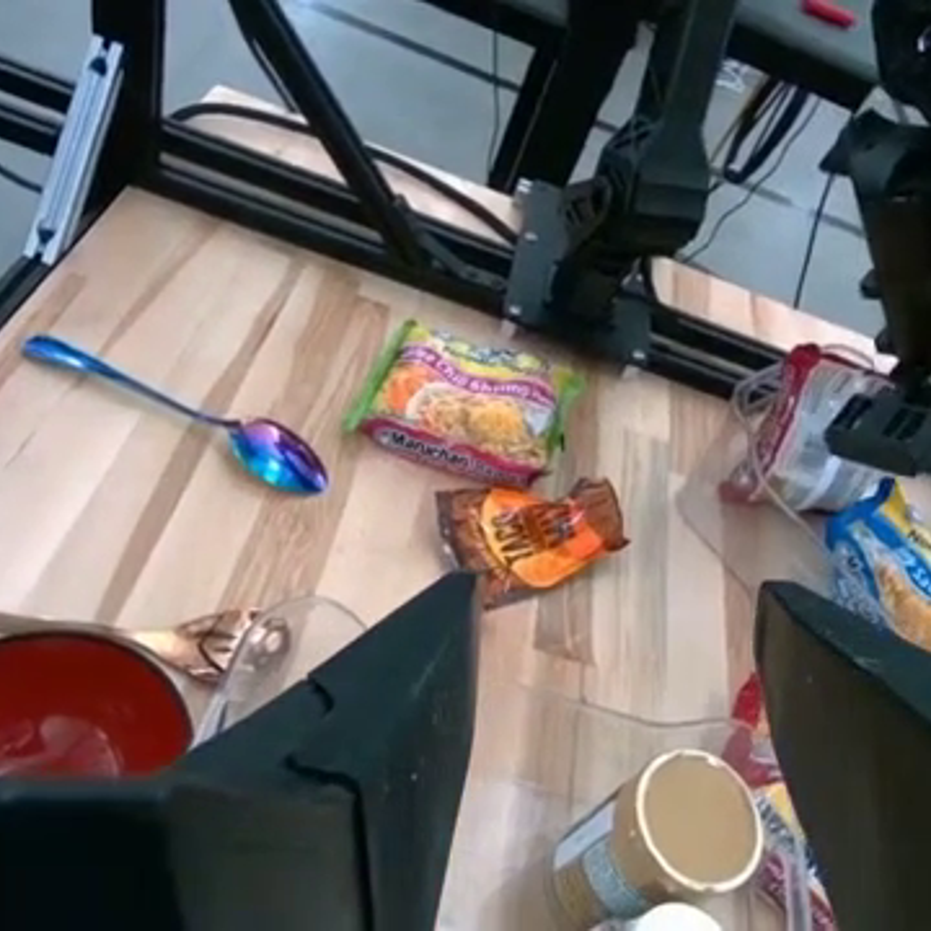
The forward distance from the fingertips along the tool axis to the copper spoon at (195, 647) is 26.5 cm.
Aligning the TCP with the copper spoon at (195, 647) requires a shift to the left.
